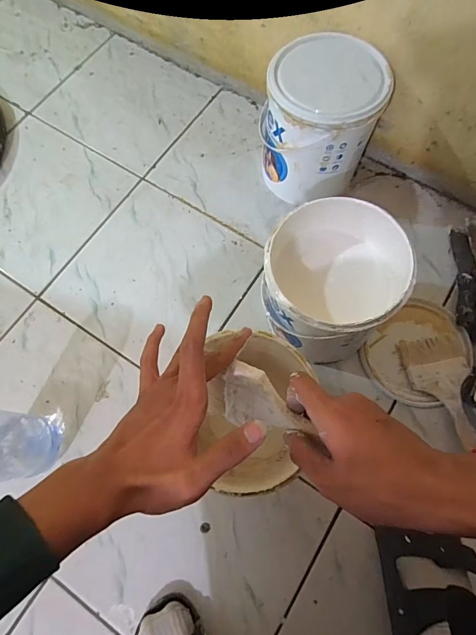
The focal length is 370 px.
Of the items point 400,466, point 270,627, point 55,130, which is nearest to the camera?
point 400,466

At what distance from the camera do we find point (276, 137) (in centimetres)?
60.7

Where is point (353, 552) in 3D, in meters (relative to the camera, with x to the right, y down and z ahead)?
(0.164, 0.335, 0.527)

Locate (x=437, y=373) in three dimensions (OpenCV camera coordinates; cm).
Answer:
(32.0, 9.0, 59.4)

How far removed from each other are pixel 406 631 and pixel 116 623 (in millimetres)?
378

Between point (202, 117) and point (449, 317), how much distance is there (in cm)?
63.0

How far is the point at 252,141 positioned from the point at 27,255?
0.49m

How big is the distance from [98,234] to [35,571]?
1.903 feet

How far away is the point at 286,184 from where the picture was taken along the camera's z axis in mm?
673

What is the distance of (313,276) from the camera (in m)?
0.53

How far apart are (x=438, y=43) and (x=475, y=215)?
1.050 ft

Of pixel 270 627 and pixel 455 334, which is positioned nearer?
pixel 270 627

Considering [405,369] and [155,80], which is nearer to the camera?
[405,369]

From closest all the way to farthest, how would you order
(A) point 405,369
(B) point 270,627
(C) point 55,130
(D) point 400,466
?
(D) point 400,466 → (B) point 270,627 → (A) point 405,369 → (C) point 55,130

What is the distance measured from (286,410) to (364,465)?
86 mm

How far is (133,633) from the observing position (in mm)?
497

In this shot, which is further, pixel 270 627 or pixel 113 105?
pixel 113 105

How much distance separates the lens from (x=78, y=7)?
2.912ft

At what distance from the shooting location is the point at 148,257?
2.223ft

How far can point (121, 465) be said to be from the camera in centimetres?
26.1

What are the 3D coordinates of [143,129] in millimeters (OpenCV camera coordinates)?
(-200, -398, 780)

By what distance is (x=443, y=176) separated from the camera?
70.9cm

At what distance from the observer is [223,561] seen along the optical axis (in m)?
0.52
